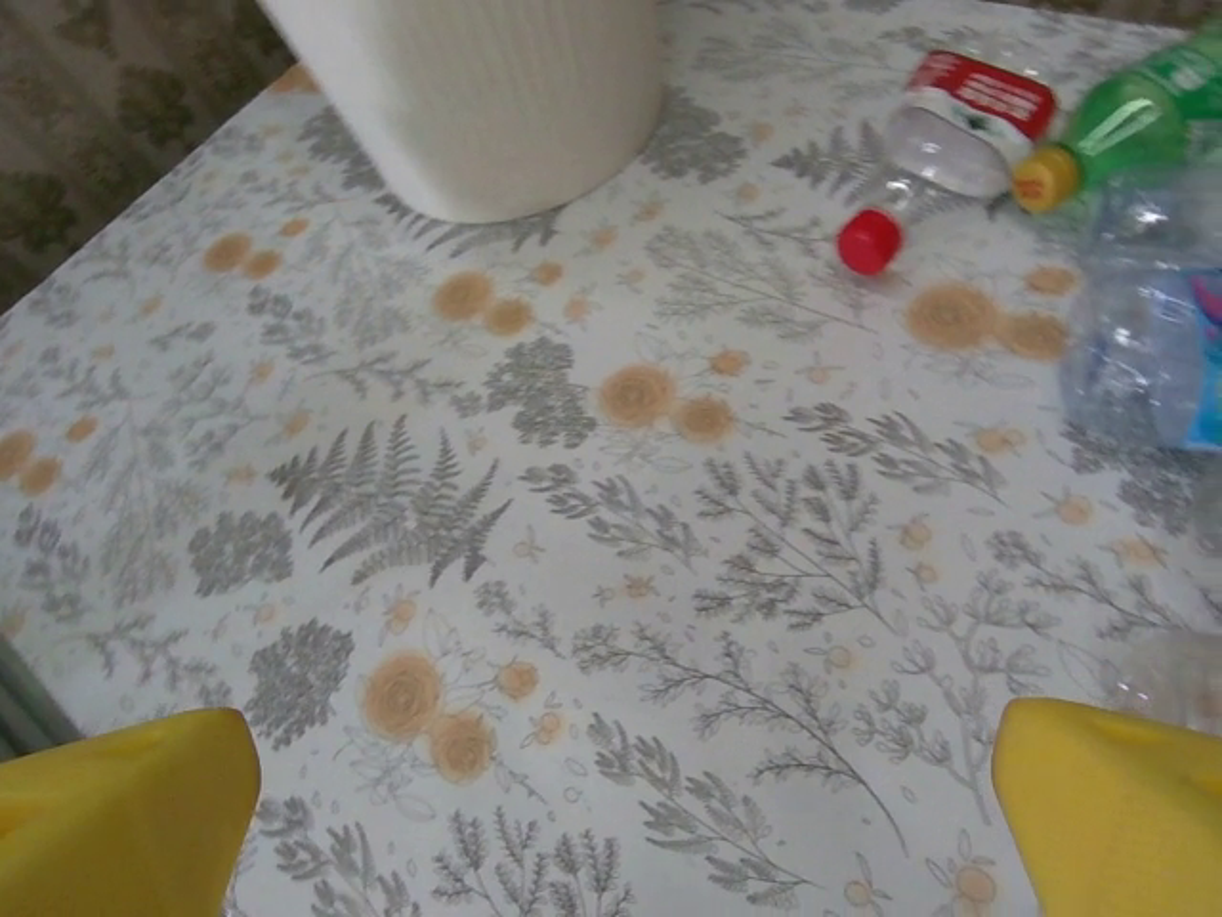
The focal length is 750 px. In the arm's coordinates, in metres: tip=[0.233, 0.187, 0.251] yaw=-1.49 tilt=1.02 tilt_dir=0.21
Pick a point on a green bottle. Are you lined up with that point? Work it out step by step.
Green bottle: pixel (1127, 115)
Spot straight below the gripper: (750, 869)
Offset right in the picture ≈ 0.231 m
Offset up in the picture ≈ 0.320 m
Picture right, in the arm's axes = (cos(yaw), sin(yaw)) = (cos(-1.49), sin(-1.49)) = (0.081, -0.997)
Picture up, in the arm's axes = (-sin(yaw), cos(yaw)) = (0.997, 0.081)
Move = offset right · picture right + offset up · picture up = 0.231 · (0.081, -0.997) + 0.320 · (0.997, 0.081) = (0.338, -0.204) m
Target = tip + move = (0.233, 0.187) + (0.338, -0.204) = (0.571, -0.017) m
Length of the move = √(0.338² + (-0.204)²) = 0.395 m
Lined up (within 0.02 m)? 0.395 ≥ 0.02, so no
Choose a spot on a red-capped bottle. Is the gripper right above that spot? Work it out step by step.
Red-capped bottle: pixel (936, 138)
Spot straight below the gripper: (750, 869)
Offset right in the picture ≈ 0.145 m
Offset up in the picture ≈ 0.346 m
Picture right, in the arm's axes = (cos(yaw), sin(yaw)) = (cos(-1.49), sin(-1.49)) = (0.081, -0.997)
Picture up, in the arm's axes = (-sin(yaw), cos(yaw)) = (0.997, 0.081)
Move = offset right · picture right + offset up · picture up = 0.145 · (0.081, -0.997) + 0.346 · (0.997, 0.081) = (0.357, -0.117) m
Target = tip + move = (0.233, 0.187) + (0.357, -0.117) = (0.590, 0.070) m
Length of the move = √(0.357² + (-0.117)²) = 0.376 m
Lined up (within 0.02 m)? 0.376 ≥ 0.02, so no
